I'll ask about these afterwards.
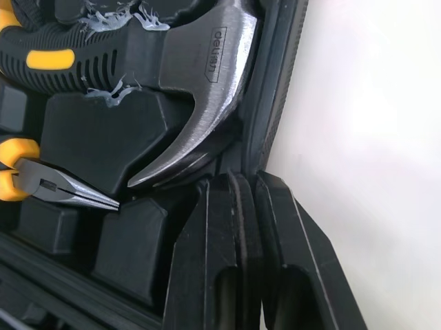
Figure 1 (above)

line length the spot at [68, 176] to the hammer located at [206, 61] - 8.1 centimeters.
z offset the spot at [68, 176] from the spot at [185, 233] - 5.7 centimeters.
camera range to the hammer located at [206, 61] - 9.2 centimeters.
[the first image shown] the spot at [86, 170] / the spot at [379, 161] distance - 12.1 centimeters.
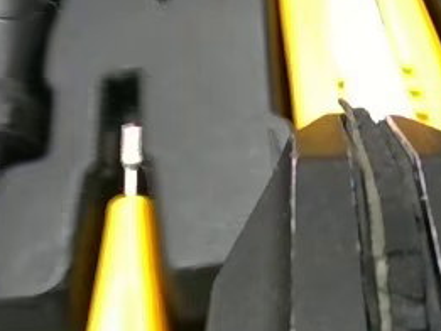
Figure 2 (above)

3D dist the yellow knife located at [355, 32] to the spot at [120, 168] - 4.9 centimeters.
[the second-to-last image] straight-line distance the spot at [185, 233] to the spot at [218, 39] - 6.4 centimeters.
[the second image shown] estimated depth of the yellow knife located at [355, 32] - 12.0 centimeters.
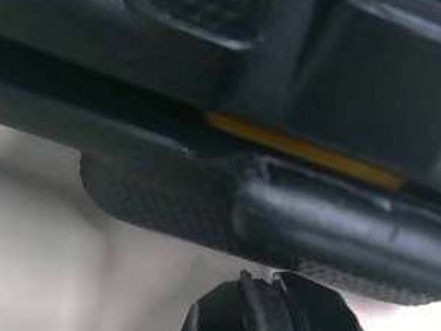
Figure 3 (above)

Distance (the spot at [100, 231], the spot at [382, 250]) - 4.9 centimeters.
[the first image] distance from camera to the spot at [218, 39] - 9.0 centimeters.
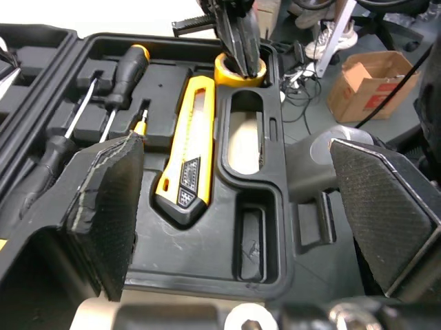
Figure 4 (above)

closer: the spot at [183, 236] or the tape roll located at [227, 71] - The spot at [183, 236].
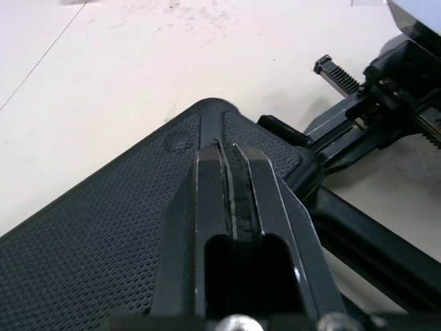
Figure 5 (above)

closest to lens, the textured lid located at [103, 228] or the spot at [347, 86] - The textured lid located at [103, 228].
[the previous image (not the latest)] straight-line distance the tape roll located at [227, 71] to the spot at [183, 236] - 15.5 centimeters.
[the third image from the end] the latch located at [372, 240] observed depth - 6.3 centimeters.
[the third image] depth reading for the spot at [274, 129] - 6.1 centimeters.
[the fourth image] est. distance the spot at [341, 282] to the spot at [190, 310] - 11.7 centimeters.
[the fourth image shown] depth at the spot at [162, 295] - 15.5 centimeters.
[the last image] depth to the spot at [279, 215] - 6.0 centimeters.
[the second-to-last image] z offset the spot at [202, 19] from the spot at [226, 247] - 7.5 centimeters.
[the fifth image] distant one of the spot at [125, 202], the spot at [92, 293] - The spot at [125, 202].
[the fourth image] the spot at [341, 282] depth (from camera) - 17.1 centimeters.
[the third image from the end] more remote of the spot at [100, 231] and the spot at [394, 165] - The spot at [100, 231].
